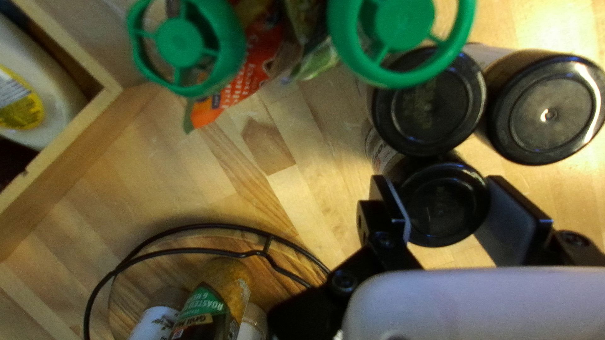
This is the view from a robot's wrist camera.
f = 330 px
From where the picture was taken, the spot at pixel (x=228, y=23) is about 88mm away.
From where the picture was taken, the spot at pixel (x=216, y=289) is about 236mm away.
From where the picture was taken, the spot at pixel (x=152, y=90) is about 224mm away.
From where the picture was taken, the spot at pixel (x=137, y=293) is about 294mm away.
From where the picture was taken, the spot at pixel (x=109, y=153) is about 267mm away.
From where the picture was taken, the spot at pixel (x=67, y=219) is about 297mm away.
